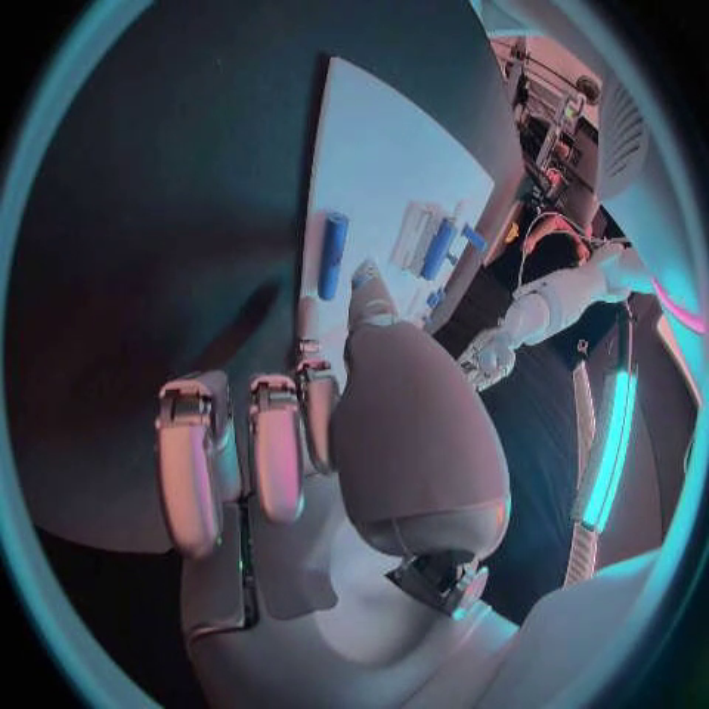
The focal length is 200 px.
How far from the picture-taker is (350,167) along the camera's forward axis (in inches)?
4.01

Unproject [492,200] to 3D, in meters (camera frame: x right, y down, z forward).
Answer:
(0.311, -0.267, 0.319)

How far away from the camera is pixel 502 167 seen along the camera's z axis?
0.848 feet

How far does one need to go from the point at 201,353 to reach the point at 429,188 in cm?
22.4

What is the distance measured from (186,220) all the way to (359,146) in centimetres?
9.9

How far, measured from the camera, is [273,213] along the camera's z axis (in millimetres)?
92

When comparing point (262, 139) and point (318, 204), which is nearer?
point (262, 139)

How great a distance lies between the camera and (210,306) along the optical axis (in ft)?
0.315

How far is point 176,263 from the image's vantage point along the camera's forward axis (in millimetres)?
68

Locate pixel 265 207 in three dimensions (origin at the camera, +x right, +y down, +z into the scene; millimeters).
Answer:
(-44, -60, 86)

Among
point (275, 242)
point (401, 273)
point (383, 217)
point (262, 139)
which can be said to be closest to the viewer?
point (262, 139)

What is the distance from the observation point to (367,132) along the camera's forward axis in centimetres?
9.1

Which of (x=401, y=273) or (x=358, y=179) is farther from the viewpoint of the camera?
(x=401, y=273)

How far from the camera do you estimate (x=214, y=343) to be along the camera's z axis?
0.368 ft

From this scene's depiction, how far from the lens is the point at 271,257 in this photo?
10.8 centimetres

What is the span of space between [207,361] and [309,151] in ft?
0.397

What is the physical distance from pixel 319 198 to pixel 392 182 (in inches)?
2.59

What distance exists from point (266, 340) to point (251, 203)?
0.086 metres

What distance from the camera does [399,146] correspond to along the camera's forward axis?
11.2 centimetres

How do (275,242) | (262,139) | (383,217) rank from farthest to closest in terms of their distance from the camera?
(383,217) > (275,242) > (262,139)

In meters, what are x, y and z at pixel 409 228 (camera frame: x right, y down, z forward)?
(0.058, -0.096, 0.173)

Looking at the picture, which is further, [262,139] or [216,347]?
[216,347]

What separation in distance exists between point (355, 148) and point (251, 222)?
0.228 feet
